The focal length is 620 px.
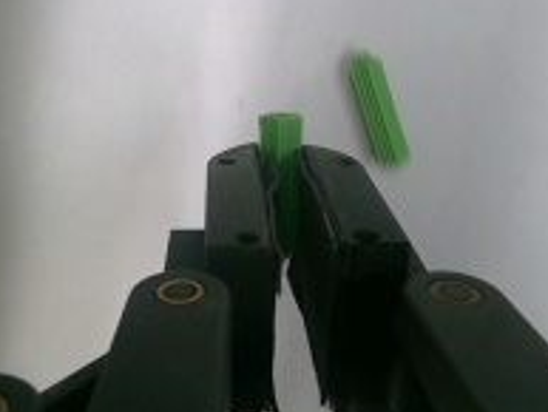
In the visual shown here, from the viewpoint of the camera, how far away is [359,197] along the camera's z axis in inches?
3.57

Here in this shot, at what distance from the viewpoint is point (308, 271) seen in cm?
9.5

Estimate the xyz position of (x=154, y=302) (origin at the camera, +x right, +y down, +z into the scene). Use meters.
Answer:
(-0.014, 0.011, 0.071)

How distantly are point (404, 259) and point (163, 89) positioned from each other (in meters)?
0.077

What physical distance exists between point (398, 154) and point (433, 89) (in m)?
0.016

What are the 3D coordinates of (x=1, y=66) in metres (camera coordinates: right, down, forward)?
(-0.061, -0.031, 0.132)

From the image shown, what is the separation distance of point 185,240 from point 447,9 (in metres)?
0.084

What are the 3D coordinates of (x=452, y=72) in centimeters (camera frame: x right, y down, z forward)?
(4.0, -3.0, 14.2)

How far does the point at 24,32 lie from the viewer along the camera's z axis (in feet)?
0.427

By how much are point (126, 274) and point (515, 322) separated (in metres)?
0.098

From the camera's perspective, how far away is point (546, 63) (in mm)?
143

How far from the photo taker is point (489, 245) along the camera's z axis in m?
0.154

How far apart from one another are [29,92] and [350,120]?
73 mm

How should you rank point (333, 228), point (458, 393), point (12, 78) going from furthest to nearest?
1. point (12, 78)
2. point (333, 228)
3. point (458, 393)

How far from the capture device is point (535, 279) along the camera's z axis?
15.7cm

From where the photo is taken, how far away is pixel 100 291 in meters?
0.148

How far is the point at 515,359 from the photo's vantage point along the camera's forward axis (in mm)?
66

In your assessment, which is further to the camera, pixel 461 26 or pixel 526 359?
pixel 461 26

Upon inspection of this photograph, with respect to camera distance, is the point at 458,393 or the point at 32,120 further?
the point at 32,120

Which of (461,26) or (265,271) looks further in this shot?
(461,26)

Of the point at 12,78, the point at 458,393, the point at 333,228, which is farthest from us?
the point at 12,78

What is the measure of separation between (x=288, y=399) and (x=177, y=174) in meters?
0.065

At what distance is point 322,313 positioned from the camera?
0.087 metres
